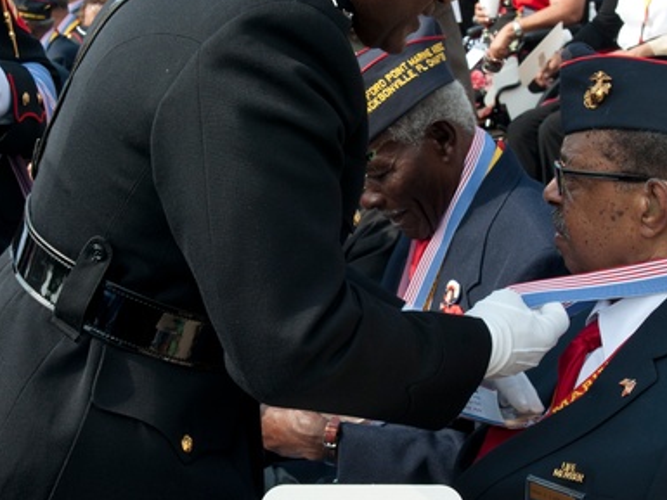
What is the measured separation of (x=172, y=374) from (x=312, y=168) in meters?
0.47

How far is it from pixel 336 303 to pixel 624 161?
91 centimetres

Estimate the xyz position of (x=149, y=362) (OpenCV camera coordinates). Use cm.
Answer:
(-30, 18, 218)

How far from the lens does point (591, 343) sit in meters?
2.71

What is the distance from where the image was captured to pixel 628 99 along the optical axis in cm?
263

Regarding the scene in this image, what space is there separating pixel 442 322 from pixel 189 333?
0.40 metres

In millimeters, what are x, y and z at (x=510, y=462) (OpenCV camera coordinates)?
(330, 399, 2546)

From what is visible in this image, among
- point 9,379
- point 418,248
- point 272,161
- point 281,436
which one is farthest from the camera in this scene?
point 418,248

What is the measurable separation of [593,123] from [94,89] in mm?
1046

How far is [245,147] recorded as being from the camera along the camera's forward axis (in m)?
1.88

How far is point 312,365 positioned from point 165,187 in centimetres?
33

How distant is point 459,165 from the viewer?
3269 millimetres

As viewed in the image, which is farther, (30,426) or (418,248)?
(418,248)

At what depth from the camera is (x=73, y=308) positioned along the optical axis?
6.99 feet

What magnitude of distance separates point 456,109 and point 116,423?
138cm

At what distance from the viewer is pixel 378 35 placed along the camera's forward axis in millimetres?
2269

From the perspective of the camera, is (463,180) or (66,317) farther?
(463,180)

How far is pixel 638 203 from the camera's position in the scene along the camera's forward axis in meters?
2.63

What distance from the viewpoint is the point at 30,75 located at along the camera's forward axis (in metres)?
3.55

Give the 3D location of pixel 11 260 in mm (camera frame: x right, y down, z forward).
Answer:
(-573, 19, 2411)

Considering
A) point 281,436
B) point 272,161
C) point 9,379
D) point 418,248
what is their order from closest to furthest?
1. point 272,161
2. point 9,379
3. point 281,436
4. point 418,248

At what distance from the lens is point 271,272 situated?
1893 mm
